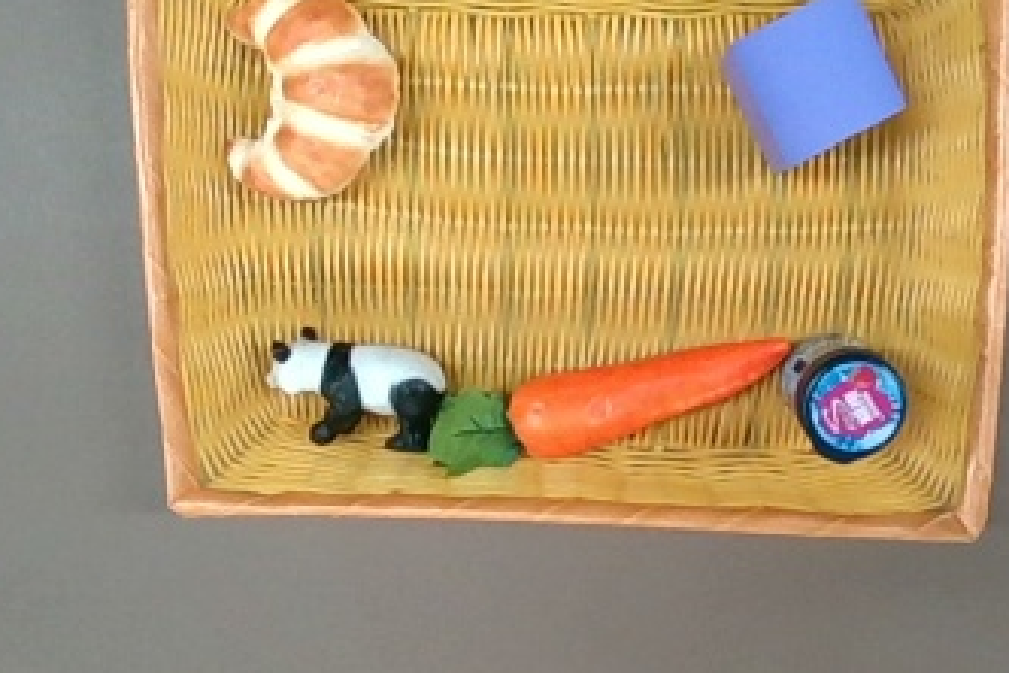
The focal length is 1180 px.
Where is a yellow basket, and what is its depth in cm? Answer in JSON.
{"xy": [571, 204], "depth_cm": 59.8}
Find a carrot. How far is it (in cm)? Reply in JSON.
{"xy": [577, 410], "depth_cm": 58.4}
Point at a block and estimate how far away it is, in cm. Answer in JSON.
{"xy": [813, 83], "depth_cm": 51.9}
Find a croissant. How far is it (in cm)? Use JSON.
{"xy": [334, 77], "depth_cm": 54.3}
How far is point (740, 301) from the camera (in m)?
0.603
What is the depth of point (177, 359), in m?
0.569
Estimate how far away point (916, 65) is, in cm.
56.5
